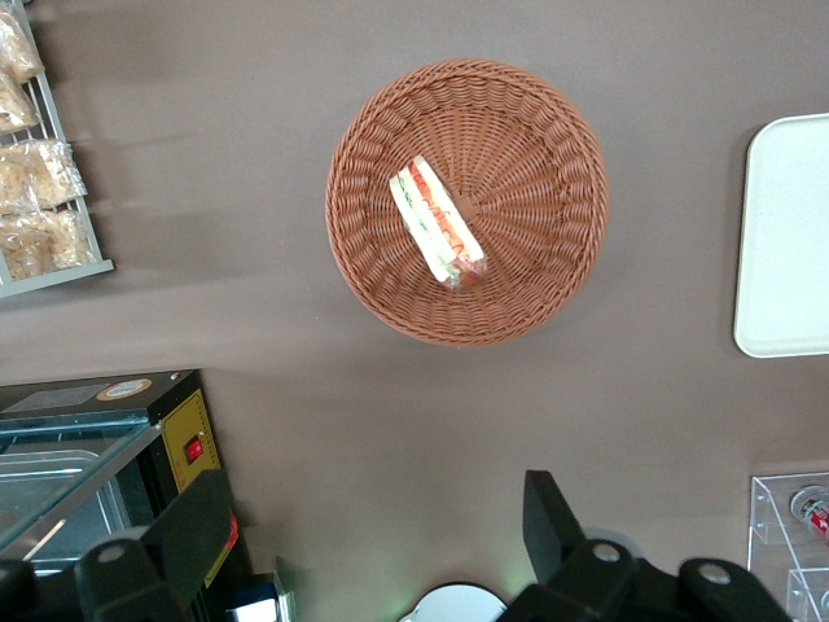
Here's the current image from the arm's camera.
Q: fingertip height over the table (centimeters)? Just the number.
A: 44.7
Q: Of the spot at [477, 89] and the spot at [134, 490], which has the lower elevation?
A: spot at [477, 89]
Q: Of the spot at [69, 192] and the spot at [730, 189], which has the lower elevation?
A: spot at [730, 189]
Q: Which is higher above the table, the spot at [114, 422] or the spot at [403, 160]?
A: spot at [114, 422]
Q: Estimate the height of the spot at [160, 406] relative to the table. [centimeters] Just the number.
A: 10.0
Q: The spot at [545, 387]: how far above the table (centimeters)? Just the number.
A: 0.0
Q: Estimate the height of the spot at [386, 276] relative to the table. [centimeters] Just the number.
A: 2.0
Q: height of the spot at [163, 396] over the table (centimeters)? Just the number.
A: 8.9
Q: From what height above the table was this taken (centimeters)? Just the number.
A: 58.9
